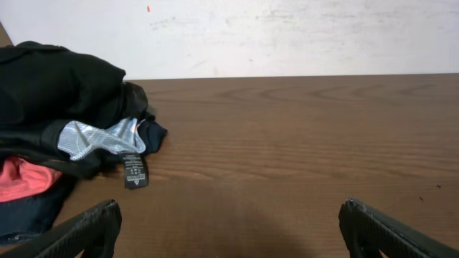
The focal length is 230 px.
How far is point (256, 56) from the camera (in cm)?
57.6
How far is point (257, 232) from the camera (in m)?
0.25
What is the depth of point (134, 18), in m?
0.53
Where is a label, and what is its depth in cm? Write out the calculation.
Position in the image: (134, 170)
Edges: (132, 152), (137, 187)
Apparent size = √((137 − 132)² + (187 − 152)²) = 35 px
Physical size ≈ 4.9 cm
Distance from the camera = focal length × physical size ÷ apparent size = 230 × 4.9 ÷ 35 = 32.2 cm
